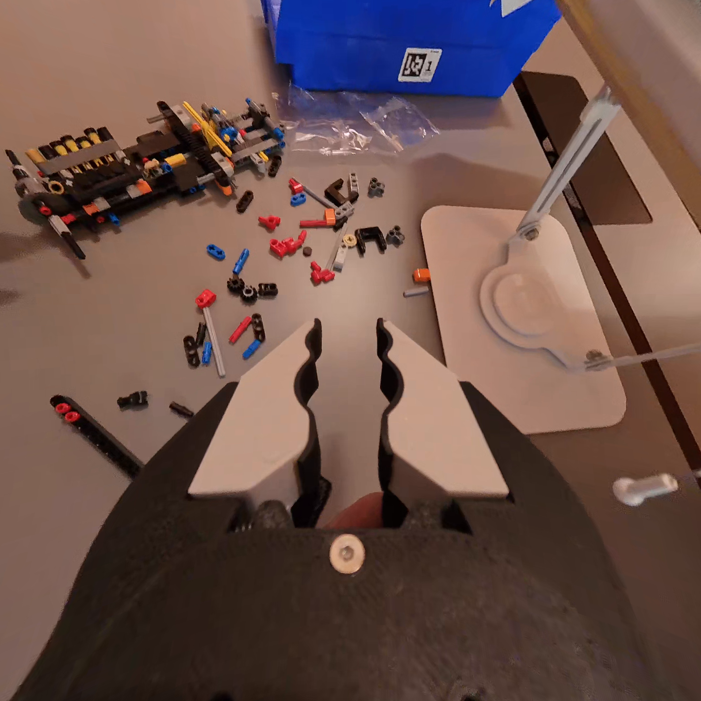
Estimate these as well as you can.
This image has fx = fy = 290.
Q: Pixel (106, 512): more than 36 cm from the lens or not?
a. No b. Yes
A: a
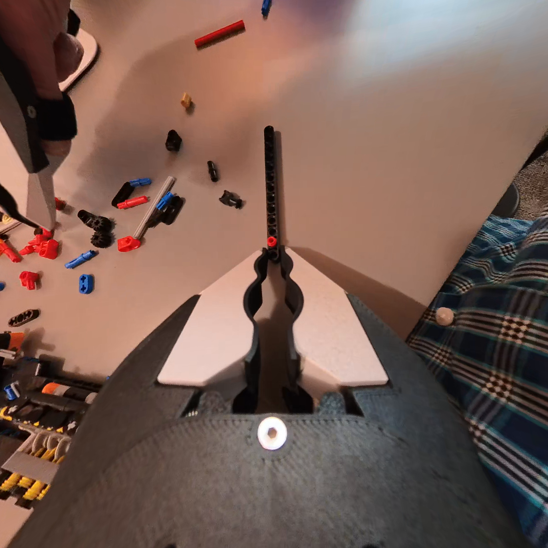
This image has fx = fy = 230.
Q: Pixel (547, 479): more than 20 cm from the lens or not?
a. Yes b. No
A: b
